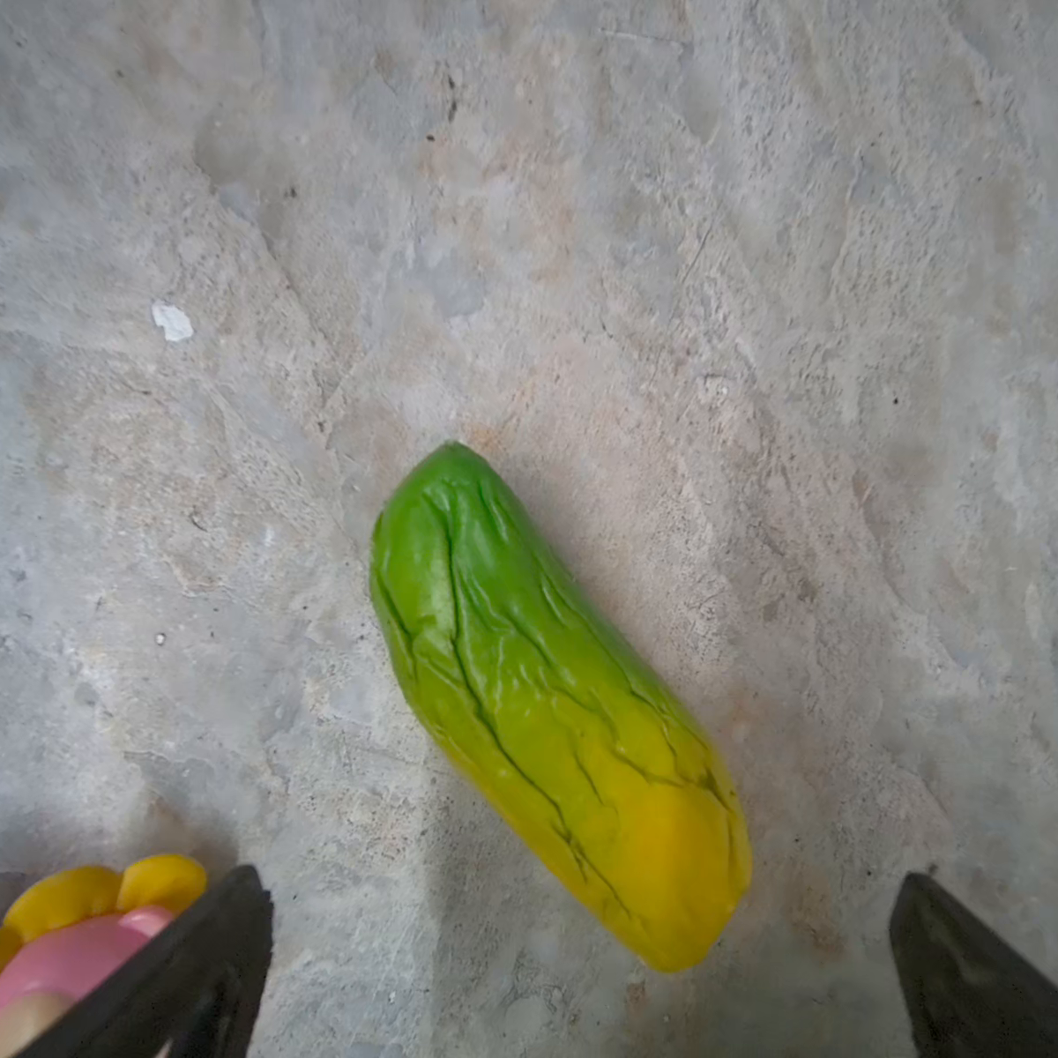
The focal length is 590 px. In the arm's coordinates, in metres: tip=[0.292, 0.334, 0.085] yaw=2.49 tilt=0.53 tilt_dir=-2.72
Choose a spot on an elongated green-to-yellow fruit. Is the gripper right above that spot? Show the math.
Elongated green-to-yellow fruit: at (555, 718)
Where the gripper would land: (542, 829)
Gap right in the image ≈ 0.002 m
Gap up in the image ≈ 0.022 m
Image right, in the arm's axes = (cos(yaw), sin(yaw)) = (cos(2.49), sin(2.49)) = (-0.795, 0.606)
Image up, in the arm's axes = (-sin(yaw), cos(yaw)) = (-0.606, -0.795)
Move = gap right · image right + gap up · image up = 0.002 · (-0.795, 0.606) + 0.022 · (-0.606, -0.795) = (-0.015, -0.016) m
New position = tip + move = (0.292, 0.334) + (-0.015, -0.016) = (0.277, 0.318) m
Length of the move = √((-0.015)² + (-0.016)²) = 0.022 m
Lined up (within 0.02 m)? 0.022 ≥ 0.02, so no
